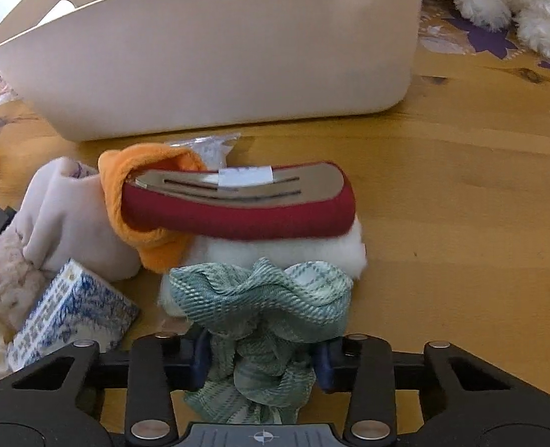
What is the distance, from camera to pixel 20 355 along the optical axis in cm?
13.3

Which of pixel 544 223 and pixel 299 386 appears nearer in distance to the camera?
pixel 299 386

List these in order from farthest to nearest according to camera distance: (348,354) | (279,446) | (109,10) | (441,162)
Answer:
(441,162) → (109,10) → (348,354) → (279,446)

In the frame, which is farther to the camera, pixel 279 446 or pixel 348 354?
pixel 348 354

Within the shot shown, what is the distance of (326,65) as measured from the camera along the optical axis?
0.589 feet

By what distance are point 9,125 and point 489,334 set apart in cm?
41.9

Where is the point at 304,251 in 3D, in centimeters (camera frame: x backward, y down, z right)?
(-13.6, 1.0, 1.1)

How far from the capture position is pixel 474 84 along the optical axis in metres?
0.215

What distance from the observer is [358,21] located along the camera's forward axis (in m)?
0.153

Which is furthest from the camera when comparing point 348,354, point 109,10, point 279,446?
point 109,10

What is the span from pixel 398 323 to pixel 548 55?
259 millimetres

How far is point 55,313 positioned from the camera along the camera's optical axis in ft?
0.452

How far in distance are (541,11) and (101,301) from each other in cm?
36.2

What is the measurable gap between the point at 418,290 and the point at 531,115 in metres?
0.153

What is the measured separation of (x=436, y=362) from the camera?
3.04 inches

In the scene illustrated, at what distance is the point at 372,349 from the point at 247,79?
0.509ft

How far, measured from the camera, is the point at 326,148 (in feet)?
0.672

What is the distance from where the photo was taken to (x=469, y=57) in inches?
9.03

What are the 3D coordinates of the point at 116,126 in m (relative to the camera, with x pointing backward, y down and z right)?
(-0.222, -0.064, -0.103)

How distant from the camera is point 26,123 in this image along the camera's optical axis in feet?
0.935

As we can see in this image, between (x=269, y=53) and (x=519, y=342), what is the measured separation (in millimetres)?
186

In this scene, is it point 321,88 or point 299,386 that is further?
point 321,88

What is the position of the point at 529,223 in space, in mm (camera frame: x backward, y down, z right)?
(-165, -1, 137)
